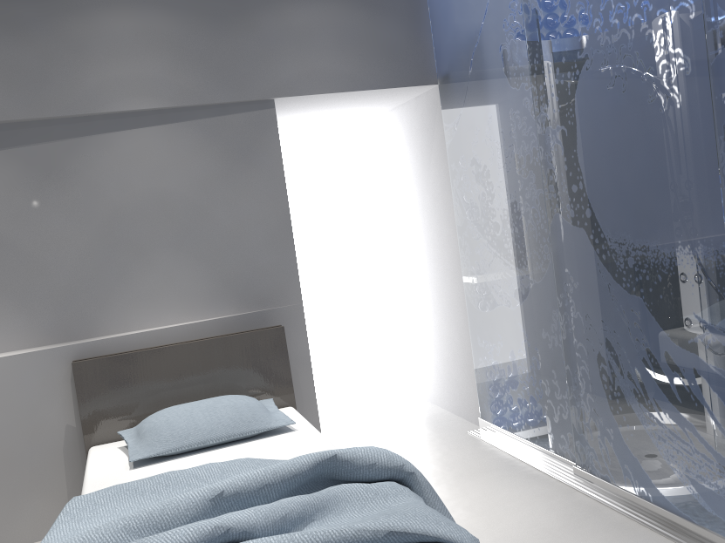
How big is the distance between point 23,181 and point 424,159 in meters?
2.28

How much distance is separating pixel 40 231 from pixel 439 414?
8.64ft

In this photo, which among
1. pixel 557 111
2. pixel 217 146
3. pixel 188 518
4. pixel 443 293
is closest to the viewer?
pixel 188 518

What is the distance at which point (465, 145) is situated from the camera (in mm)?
4140

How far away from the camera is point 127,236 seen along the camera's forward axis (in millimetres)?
3897

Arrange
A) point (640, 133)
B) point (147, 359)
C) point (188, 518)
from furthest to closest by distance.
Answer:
1. point (147, 359)
2. point (640, 133)
3. point (188, 518)

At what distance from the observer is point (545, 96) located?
3.29 meters

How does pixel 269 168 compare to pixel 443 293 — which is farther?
pixel 443 293

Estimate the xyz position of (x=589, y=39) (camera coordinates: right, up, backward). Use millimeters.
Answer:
(858, 879, -2945)

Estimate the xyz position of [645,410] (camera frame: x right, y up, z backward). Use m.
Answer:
(1.08, -0.53, -2.96)

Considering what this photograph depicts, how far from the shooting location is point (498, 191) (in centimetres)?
386

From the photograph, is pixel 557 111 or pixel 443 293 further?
pixel 443 293

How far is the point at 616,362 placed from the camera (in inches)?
122

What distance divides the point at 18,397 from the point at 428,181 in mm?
2585

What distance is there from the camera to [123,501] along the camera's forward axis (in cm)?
260

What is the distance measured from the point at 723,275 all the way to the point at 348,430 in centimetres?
288

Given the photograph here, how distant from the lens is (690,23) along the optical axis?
2444mm

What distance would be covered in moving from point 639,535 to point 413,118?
2817 mm

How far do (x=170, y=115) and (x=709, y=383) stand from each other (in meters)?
2.78

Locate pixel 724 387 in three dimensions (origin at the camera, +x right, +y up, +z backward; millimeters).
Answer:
(1181, -379, -2542)

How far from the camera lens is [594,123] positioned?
299 cm

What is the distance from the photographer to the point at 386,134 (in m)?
5.34

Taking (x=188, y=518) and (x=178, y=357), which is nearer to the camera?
(x=188, y=518)
